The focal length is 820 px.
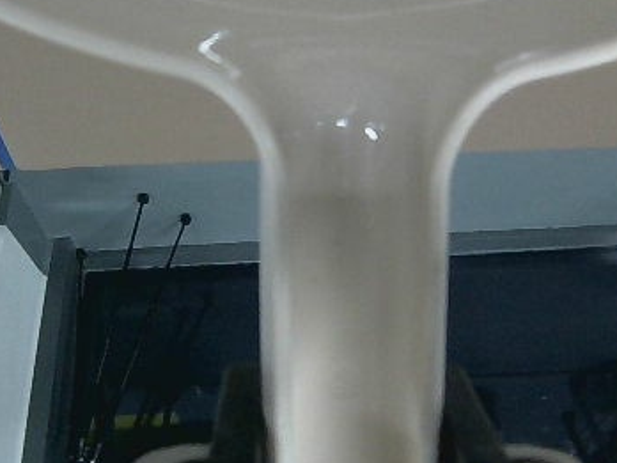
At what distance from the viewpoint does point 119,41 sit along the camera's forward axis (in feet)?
0.466

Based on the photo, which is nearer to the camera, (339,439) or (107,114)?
(339,439)

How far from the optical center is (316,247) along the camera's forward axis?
0.456 feet

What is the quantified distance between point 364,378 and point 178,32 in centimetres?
7.1

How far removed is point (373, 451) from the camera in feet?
0.458

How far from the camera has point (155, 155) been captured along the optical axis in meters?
0.531

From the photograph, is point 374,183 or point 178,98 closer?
point 374,183

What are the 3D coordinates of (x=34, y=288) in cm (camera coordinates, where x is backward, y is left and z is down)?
(-184.9, 62.3, 12.9)

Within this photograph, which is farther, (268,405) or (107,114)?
(107,114)

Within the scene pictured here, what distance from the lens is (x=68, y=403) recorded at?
1.884m

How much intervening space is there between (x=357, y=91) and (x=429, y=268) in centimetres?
3.3

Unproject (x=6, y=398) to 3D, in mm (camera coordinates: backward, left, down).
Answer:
(-1725, 642, 354)

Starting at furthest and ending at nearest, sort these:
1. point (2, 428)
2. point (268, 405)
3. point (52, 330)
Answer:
point (52, 330), point (2, 428), point (268, 405)

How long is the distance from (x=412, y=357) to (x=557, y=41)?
61 millimetres

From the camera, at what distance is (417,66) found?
0.145 metres

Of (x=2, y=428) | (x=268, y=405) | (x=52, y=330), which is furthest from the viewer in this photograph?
(x=52, y=330)

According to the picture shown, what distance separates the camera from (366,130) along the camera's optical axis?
140mm

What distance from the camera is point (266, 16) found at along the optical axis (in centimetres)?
15.7

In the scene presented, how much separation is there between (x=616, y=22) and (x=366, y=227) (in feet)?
0.191

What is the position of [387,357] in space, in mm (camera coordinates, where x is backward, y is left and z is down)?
(-139, -13, 21)

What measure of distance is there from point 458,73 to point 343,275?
0.134ft

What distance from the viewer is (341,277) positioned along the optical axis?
13.9 centimetres

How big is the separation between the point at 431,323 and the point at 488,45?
0.051m
